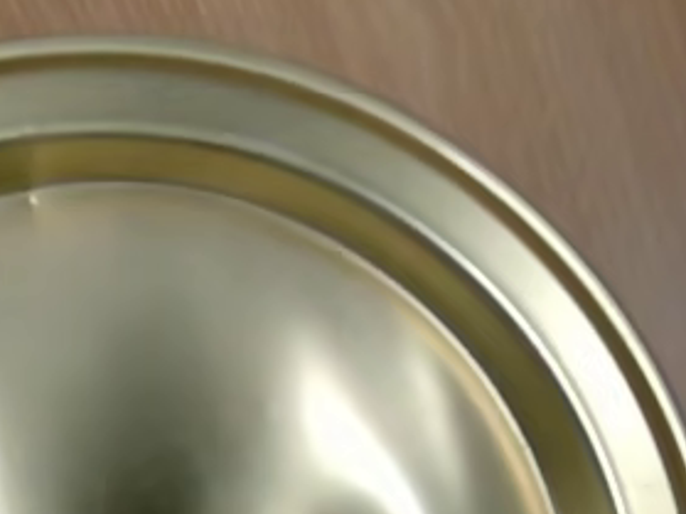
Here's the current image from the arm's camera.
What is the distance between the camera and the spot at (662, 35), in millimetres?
269 mm
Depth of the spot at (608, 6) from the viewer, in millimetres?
270 mm
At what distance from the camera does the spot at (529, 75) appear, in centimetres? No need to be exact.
26 cm
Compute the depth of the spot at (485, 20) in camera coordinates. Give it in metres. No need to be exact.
0.27 m
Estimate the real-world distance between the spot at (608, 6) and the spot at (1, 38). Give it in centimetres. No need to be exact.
16 cm
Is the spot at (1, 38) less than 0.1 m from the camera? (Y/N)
N
